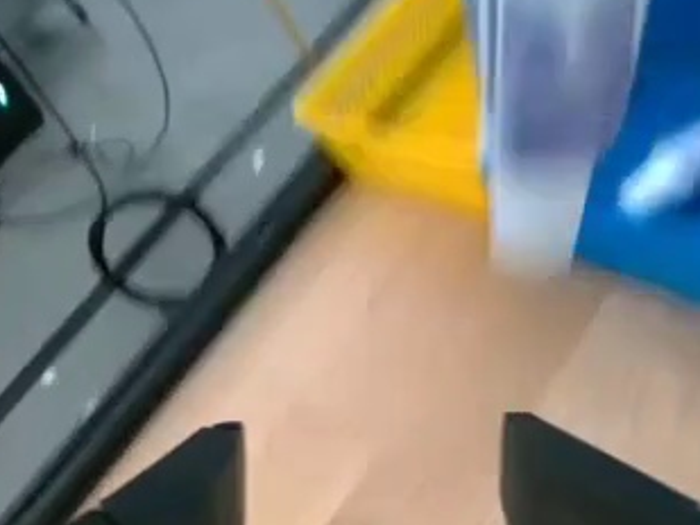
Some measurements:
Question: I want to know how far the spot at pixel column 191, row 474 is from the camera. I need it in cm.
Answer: 8.1 cm

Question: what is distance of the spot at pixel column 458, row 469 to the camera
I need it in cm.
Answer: 29.0 cm

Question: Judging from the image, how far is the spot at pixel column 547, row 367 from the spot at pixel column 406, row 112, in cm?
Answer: 18.1 cm

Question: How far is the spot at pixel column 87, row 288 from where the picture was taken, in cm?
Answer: 171.2 cm

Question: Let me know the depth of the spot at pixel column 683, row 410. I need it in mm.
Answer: 278 mm

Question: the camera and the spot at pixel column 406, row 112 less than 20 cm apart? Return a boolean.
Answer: false

